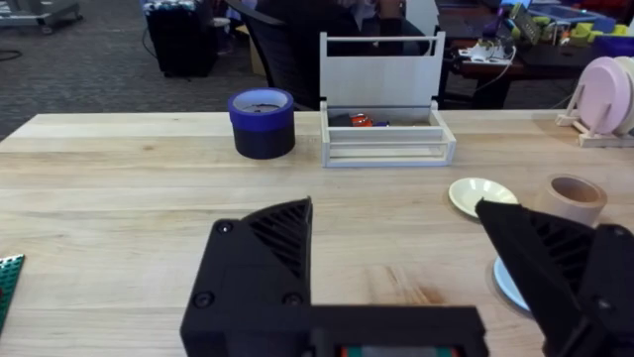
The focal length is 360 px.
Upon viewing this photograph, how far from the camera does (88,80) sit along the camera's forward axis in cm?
318.9

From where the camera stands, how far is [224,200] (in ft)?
1.518

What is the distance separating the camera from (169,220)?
0.434m

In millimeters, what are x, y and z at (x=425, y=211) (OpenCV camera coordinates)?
(137, 36, 444)

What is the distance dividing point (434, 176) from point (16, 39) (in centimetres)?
549.9

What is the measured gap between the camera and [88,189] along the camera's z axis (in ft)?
1.587

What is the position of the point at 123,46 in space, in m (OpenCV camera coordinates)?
(-2.128, -1.515, 4.021)

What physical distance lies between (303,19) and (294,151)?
0.670 m

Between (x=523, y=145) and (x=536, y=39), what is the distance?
36.54 inches

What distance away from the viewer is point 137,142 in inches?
22.88

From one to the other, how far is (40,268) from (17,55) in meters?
4.647

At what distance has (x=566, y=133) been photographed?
596mm

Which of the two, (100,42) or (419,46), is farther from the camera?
(100,42)

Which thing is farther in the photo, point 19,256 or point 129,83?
point 129,83

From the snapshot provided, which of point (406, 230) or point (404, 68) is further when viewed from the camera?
point (404, 68)

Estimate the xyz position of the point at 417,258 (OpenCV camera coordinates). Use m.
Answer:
(0.110, 0.081, 0.384)

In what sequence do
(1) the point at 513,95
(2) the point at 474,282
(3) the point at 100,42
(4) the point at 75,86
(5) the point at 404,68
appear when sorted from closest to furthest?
(2) the point at 474,282
(5) the point at 404,68
(1) the point at 513,95
(4) the point at 75,86
(3) the point at 100,42

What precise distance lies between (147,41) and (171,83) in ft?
4.767

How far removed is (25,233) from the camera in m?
0.417

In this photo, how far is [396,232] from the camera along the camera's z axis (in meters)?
0.414

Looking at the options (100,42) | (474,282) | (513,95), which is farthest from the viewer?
(100,42)

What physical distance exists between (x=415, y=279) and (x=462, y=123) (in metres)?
0.366

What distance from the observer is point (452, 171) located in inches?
20.15
